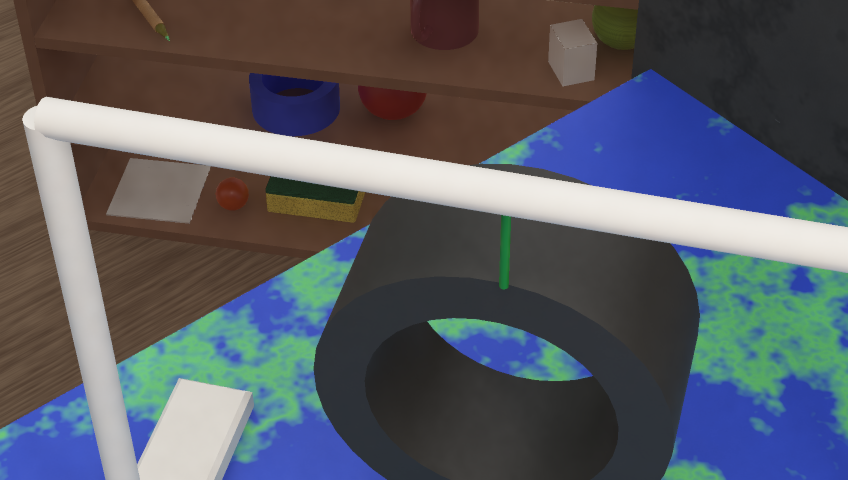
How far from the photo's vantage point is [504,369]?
2.145 ft

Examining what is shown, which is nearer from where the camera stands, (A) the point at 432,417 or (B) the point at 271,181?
(A) the point at 432,417

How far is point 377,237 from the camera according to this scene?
483mm

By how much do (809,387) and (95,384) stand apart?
0.942 feet

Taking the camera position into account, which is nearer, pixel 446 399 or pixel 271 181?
pixel 446 399

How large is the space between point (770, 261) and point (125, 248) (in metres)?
1.43

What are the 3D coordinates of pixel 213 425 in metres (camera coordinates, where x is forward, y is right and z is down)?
(0.619, -0.079, 0.070)

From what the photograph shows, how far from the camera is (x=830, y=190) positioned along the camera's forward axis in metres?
0.73

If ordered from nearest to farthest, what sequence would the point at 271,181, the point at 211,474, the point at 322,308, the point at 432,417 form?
the point at 432,417 → the point at 211,474 → the point at 322,308 → the point at 271,181

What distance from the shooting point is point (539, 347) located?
0.66m

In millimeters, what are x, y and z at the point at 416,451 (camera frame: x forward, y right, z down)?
(507, -2, 65)

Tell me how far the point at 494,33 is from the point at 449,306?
4.668 feet

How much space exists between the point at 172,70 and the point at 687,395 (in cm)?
147.9

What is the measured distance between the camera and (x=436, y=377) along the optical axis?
1.729 feet

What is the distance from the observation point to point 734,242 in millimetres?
404

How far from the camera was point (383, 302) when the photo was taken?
460mm

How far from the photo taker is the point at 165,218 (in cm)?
204.7

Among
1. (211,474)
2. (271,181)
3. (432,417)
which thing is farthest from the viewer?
(271,181)

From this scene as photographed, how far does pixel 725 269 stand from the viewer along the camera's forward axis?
0.69 m

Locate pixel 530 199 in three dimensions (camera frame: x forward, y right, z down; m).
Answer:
(0.413, 0.027, -0.010)

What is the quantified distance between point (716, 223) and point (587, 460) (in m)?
0.12

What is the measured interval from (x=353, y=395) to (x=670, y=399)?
95 millimetres

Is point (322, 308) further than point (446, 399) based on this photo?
Yes
